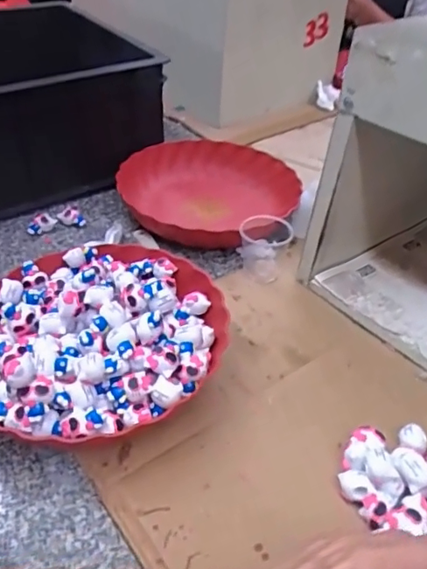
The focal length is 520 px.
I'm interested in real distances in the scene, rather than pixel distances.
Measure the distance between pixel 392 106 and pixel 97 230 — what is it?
415 millimetres

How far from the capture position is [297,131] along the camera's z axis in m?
0.96

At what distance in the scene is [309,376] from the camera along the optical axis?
1.700 feet

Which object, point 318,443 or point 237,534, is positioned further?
point 318,443

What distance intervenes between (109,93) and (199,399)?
43.5 cm

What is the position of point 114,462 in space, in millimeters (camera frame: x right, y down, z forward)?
(-81, 146, 438)

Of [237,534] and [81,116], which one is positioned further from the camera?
[81,116]

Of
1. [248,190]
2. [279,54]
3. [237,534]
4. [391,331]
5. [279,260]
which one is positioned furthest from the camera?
[279,54]

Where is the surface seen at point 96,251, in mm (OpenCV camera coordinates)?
(-130, -37, 582)

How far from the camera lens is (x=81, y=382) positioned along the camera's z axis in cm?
42.9

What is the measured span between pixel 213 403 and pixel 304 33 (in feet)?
2.39

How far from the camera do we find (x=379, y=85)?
44.1 centimetres

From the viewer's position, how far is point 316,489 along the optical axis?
0.42 metres

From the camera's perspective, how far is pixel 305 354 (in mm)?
540

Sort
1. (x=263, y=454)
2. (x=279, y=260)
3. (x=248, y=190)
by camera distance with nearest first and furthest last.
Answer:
(x=263, y=454)
(x=279, y=260)
(x=248, y=190)

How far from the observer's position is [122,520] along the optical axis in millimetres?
402

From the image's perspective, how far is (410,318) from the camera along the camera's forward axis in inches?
21.99

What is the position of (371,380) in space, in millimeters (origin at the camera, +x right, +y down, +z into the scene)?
(154, 93, 515)

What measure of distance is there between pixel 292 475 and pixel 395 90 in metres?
0.33

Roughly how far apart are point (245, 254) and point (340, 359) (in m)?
0.19

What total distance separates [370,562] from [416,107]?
1.113 feet

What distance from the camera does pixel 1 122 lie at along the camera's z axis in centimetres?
63.4

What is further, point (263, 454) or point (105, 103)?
point (105, 103)
